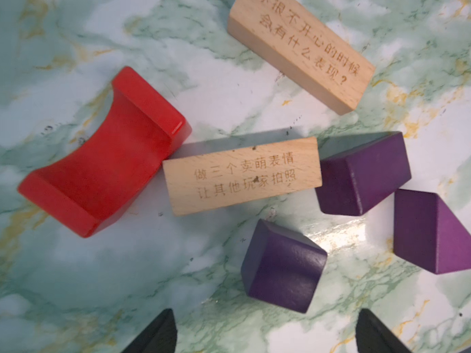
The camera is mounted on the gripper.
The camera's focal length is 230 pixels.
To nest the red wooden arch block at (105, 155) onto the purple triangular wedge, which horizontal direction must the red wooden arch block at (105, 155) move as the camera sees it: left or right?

right

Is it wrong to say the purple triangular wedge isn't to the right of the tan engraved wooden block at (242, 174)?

yes

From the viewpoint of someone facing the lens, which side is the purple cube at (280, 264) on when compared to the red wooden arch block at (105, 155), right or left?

left

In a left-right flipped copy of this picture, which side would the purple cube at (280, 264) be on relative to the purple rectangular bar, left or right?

right

